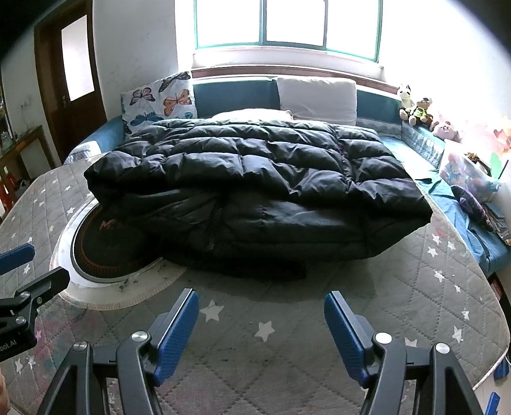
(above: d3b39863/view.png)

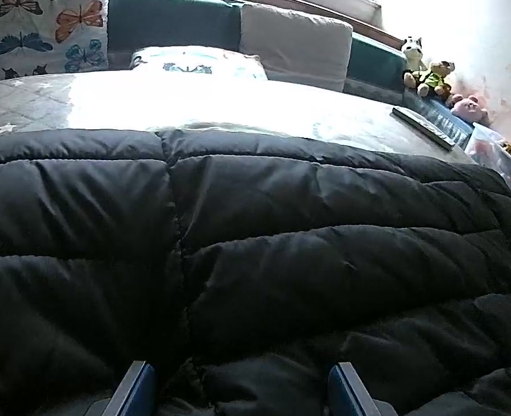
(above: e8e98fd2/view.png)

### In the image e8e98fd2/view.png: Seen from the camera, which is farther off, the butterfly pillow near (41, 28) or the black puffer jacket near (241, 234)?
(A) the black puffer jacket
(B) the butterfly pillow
B

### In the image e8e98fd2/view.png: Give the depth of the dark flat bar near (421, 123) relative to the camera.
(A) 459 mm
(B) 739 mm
B

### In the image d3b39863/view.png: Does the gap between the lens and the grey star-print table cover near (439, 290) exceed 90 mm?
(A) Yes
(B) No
A

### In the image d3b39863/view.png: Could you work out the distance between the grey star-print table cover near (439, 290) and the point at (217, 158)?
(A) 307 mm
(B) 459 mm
A

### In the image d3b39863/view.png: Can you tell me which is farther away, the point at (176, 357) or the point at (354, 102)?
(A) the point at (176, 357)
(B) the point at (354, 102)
B

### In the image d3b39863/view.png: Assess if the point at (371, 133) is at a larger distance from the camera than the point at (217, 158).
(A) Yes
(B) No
A

